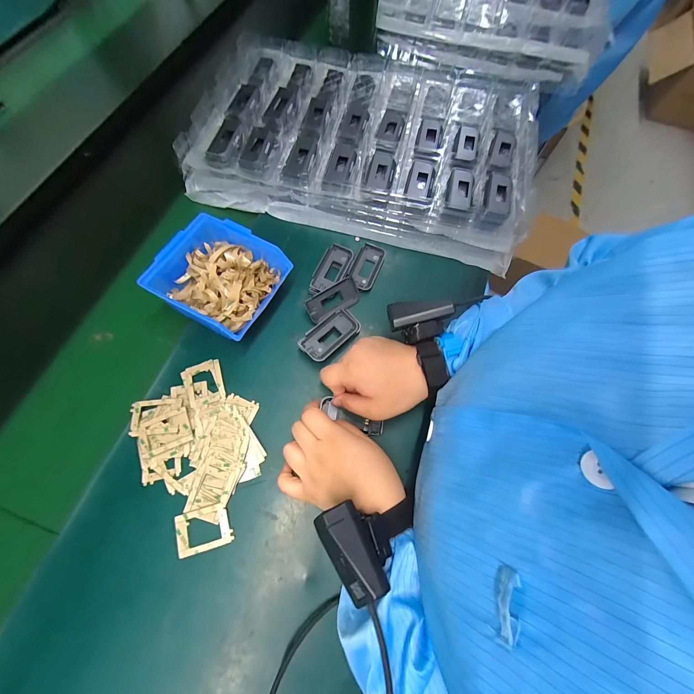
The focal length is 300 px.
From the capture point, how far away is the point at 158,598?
0.933 ft

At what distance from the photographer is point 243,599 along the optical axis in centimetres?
29.0

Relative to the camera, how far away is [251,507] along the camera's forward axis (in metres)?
0.321

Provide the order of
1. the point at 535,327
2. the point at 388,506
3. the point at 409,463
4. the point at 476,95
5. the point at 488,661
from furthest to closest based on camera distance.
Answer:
the point at 476,95, the point at 409,463, the point at 388,506, the point at 535,327, the point at 488,661

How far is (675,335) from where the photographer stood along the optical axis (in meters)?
0.171

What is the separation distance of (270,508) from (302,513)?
0.115 ft

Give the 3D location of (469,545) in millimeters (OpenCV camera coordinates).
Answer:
(78, 126, 189)

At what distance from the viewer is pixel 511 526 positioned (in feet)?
0.575

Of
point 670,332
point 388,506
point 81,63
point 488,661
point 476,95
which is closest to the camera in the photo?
point 488,661

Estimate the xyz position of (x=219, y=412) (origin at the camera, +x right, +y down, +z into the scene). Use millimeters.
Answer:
(-147, 75, 343)

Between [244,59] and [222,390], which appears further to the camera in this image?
[244,59]

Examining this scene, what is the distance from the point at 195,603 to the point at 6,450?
284 mm

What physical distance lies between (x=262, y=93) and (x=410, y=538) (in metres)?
0.651

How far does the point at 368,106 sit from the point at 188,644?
71.9cm

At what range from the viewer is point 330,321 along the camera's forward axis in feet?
1.246

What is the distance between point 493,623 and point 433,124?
0.591m

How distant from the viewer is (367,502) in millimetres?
275

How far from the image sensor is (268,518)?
0.318m

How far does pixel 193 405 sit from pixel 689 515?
393mm

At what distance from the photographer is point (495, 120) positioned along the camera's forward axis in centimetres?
46.8

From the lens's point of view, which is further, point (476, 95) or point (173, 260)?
point (476, 95)

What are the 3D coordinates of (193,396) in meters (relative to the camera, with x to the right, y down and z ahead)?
(-0.181, 0.059, 0.352)

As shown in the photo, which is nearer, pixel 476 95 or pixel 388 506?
pixel 388 506
